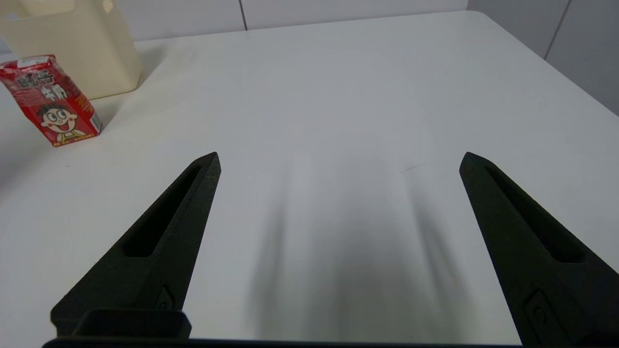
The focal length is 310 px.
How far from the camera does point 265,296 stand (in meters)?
0.202

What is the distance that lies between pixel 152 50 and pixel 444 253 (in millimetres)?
529

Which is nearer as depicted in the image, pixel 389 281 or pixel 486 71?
pixel 389 281

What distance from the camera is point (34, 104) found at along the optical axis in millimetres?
302

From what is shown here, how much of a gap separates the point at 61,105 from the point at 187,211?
12.03 inches

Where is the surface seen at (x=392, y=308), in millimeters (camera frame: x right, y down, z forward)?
(52, 82, 194)

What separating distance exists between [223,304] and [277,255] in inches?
1.86

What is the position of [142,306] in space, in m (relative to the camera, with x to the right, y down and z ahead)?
(-0.040, 0.031, 0.073)

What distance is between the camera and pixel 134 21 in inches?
20.79

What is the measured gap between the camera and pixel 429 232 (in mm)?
230

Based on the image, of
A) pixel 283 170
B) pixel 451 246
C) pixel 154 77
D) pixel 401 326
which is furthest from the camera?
pixel 154 77

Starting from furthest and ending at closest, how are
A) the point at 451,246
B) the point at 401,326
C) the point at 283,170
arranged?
the point at 283,170 > the point at 451,246 > the point at 401,326

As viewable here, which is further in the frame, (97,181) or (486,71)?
(486,71)

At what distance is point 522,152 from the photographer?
0.934 feet

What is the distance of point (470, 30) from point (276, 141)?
391mm

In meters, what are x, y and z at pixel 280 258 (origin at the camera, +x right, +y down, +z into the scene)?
(-0.021, 0.058, 0.221)

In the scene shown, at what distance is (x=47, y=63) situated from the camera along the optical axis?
29.5 cm

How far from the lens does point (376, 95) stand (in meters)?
0.369

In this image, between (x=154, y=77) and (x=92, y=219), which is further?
(x=154, y=77)

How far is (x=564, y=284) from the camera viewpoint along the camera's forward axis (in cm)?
7.9

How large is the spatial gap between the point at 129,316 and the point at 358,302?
6.19 inches

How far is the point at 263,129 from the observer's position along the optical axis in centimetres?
33.2

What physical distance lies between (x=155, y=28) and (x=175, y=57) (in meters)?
0.113
